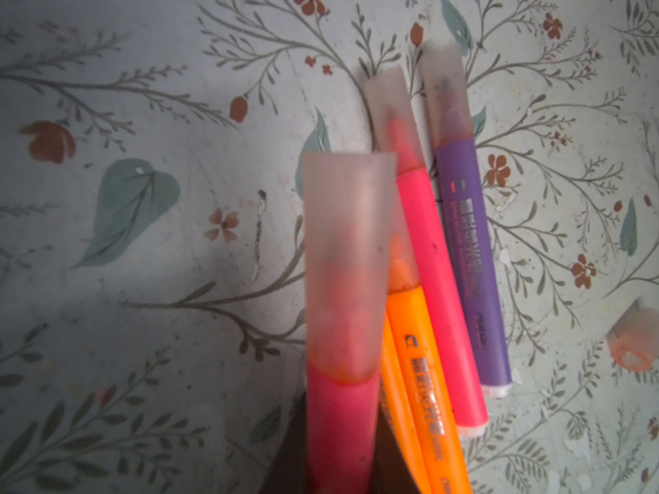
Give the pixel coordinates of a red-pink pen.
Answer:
[343,428]

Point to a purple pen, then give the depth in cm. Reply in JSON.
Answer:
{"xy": [473, 273], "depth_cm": 10.7}

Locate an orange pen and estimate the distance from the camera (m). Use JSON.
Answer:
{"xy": [424, 385], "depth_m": 0.094}

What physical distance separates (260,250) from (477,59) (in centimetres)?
13.1

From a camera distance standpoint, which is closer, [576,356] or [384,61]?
[384,61]

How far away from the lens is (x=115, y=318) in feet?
0.27

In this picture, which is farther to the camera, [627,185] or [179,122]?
[627,185]

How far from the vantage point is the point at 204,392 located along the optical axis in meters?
0.09

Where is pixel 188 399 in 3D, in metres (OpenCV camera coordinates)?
(-0.043, 0.044, 0.087)

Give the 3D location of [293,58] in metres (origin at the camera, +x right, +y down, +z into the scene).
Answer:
(-0.013, -0.064, 0.102)

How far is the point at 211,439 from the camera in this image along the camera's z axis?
0.09m

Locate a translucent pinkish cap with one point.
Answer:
[347, 256]

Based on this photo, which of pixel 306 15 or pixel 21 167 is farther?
pixel 306 15

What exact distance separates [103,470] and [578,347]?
0.20 meters

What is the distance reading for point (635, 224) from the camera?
0.16 metres

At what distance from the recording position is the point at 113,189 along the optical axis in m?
0.08

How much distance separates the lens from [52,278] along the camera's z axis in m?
0.08

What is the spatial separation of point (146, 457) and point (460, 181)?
0.14m

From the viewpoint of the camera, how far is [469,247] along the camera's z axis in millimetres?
107

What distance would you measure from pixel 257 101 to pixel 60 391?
0.10 m

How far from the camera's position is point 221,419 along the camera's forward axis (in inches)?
3.52
